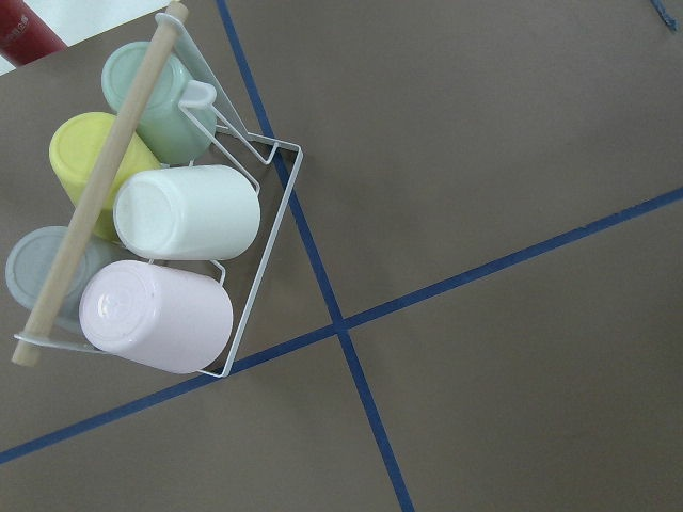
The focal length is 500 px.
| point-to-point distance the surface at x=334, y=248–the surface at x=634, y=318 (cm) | 27 |
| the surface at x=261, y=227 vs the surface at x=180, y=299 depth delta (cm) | 15 |
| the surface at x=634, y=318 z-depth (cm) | 42 |
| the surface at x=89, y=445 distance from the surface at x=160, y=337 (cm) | 22 |
